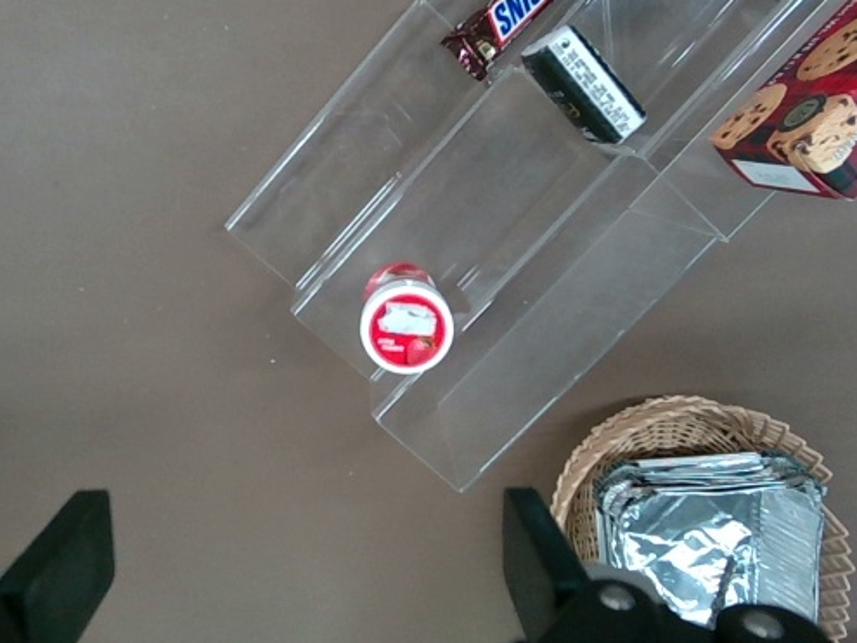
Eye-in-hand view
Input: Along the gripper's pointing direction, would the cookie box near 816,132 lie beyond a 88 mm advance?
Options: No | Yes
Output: Yes
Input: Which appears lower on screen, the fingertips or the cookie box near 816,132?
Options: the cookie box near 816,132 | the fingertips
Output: the fingertips
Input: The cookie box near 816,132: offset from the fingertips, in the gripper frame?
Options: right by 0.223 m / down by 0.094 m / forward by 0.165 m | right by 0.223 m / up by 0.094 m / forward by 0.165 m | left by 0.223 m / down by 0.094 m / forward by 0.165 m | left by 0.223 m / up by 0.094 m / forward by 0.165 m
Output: right by 0.223 m / up by 0.094 m / forward by 0.165 m
